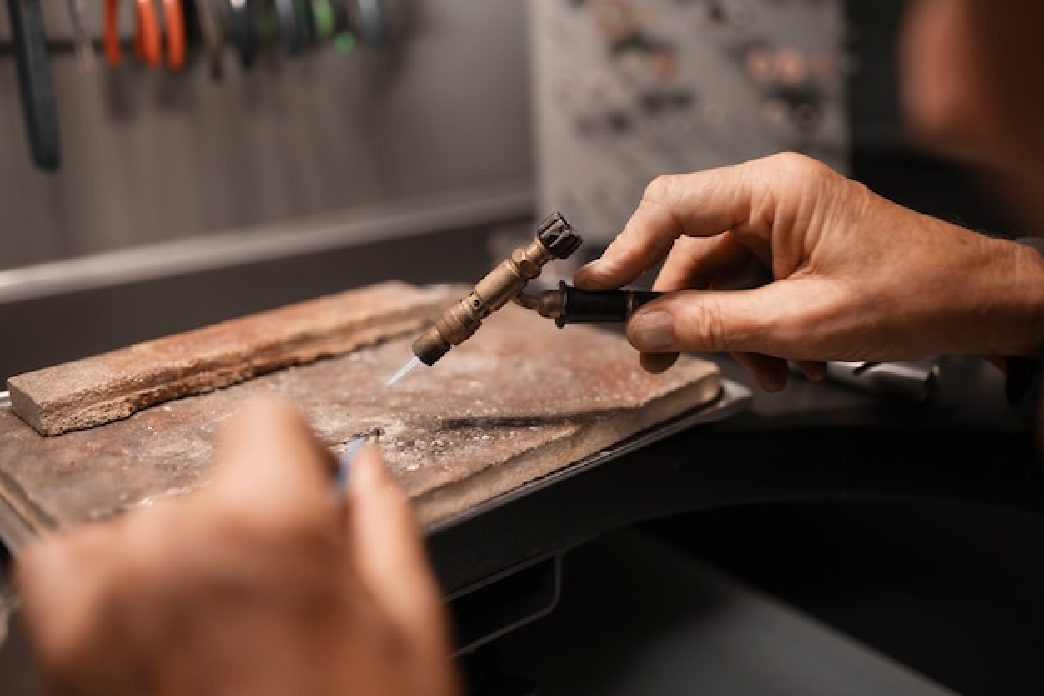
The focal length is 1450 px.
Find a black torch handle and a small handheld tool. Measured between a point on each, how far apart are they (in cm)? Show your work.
Black torch handle: pixel (601, 306), depth ~ 52.9 cm
Small handheld tool: pixel (516, 292), depth ~ 51.0 cm
Difference in the image plane ~ 3.1 cm
Depth difference = 52.9 - 51.0 = 1.9 cm
Total distance = sqrt(difference in the image plane**2 + depth difference**2) = sqrt(3.1**2 + 1.9**2) = 3.6 cm
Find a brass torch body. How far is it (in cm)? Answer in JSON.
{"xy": [482, 301], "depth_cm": 50.8}
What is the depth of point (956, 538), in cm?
64.7
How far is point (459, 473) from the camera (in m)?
0.479
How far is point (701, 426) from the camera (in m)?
0.560
